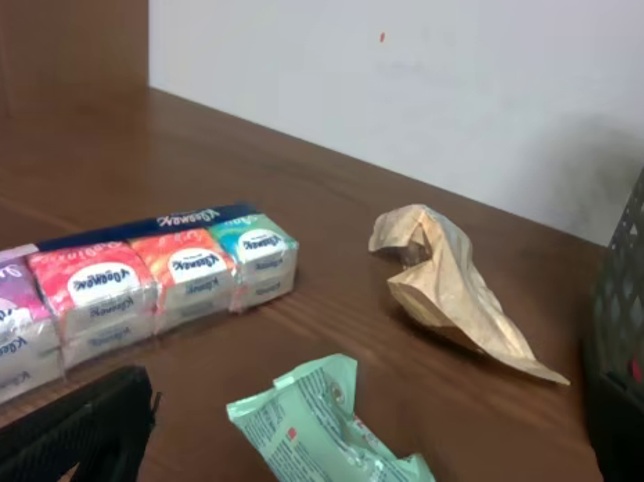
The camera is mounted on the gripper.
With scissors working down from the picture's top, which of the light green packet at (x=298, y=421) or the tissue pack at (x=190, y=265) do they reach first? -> the tissue pack
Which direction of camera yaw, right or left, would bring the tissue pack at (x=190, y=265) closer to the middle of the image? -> left
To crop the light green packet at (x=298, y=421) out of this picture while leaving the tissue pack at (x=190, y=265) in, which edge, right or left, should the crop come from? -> right
